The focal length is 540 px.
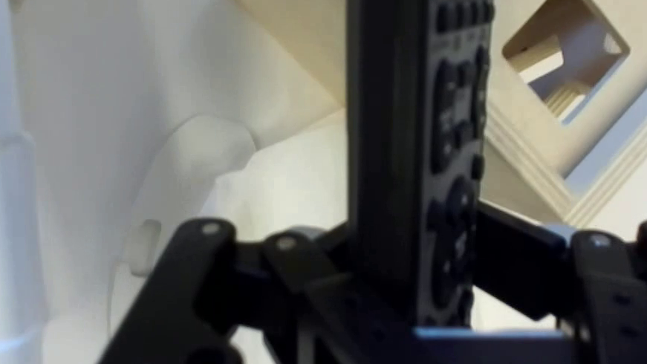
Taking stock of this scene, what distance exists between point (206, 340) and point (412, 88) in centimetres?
5.6

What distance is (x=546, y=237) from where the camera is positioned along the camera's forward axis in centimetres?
12.7

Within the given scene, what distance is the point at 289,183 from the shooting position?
0.273m

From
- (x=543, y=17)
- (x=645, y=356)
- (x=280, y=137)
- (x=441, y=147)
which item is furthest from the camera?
(x=280, y=137)

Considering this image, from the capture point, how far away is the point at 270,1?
223 millimetres

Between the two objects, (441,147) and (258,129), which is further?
(258,129)

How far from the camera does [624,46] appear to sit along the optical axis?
0.611 feet

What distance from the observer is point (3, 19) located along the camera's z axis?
0.149 meters

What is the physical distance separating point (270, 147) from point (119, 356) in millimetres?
186

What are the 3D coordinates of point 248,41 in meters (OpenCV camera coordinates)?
(-0.039, -0.073, 0.278)

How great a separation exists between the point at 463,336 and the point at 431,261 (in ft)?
0.057

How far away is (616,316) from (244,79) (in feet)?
0.727

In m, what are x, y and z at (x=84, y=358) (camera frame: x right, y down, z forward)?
(-0.124, 0.091, 0.287)

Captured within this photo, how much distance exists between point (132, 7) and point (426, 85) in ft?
0.698

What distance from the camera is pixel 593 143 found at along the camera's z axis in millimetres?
185

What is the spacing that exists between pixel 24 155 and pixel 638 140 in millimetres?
192

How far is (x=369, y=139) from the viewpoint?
10.0cm

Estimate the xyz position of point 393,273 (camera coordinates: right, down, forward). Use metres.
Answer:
(0.013, 0.017, 0.104)

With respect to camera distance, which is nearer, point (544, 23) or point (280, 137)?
point (544, 23)

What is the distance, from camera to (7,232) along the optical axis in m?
0.155

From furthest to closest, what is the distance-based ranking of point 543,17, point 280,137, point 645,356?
point 280,137, point 543,17, point 645,356

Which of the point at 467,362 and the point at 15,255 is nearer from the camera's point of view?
the point at 467,362

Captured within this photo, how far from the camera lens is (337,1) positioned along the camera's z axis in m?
0.162
